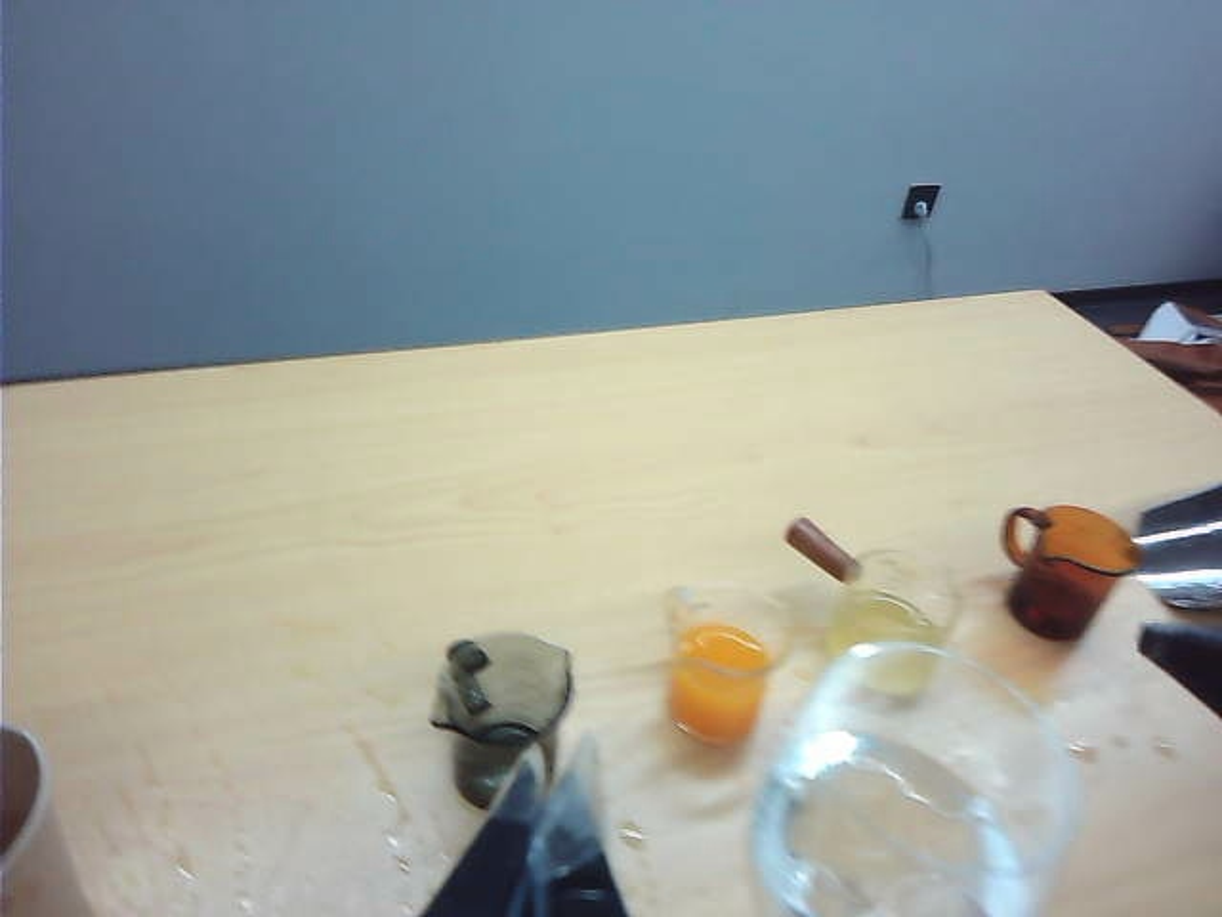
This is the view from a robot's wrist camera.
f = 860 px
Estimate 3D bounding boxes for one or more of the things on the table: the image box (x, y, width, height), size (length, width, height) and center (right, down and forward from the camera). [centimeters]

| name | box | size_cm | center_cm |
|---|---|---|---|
| glass of orange juice | [666, 585, 124, 160] | [11.3, 7.0, 5.3] | [6.9, 9.4, 46.5] |
| glass of yellow liquid | [825, 550, 135, 107] | [10.0, 6.2, 2.3] | [17.3, 8.6, 51.4] |

